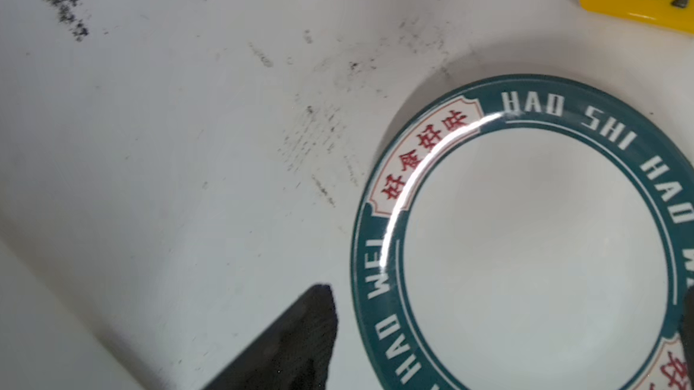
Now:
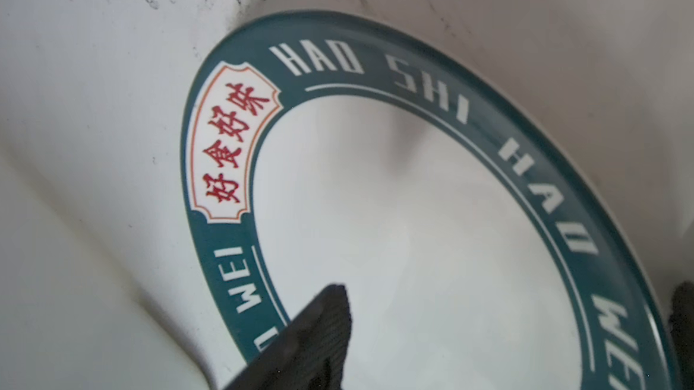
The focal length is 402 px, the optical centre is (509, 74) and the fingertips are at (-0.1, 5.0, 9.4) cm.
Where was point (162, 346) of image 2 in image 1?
[126, 381]
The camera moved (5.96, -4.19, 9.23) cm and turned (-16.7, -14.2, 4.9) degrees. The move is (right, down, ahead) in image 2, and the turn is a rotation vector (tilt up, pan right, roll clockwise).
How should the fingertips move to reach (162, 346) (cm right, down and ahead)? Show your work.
In image 1: (126, 381)
Lens distortion: small
Without the rotation = (126, 381) rotated by (16.7, 14.2, -4.9) degrees = (334, 214)
Disparity in x = 334 - 162 = 172 px
Pixels from centre = 334 - 509 = -175 px
Depth = (focal length * move right - pixels from centre * move ahead) / disparity = (402 * 5.96 - (-175) * 9.23) / 172 = (2395.92 - (-1615.25)) / 172 = 4011.17 / 172 = 23.3 cm
Right of the camera ≈ -20.2 cm
Down from the camera ≈ 14.8 cm
Offset = (right, down, depth) - fingertips = (-20.2, 14.8, 23.3) - (-0.1, 5.0, 9.4) = (-20.1, 9.8, 13.9) cm
Would closing now pinch that exact spot? no
